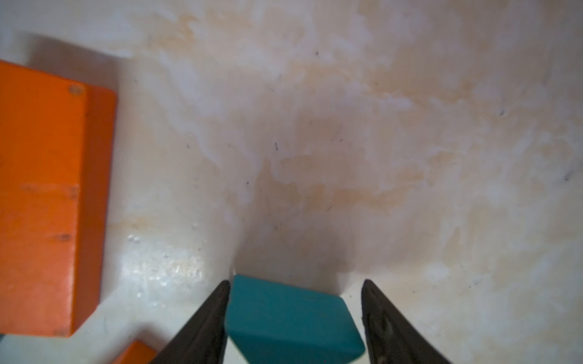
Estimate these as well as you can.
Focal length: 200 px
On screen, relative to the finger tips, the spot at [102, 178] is higher.
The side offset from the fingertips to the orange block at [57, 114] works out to 7.6 centimeters left.
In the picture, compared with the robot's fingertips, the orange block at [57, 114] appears higher.
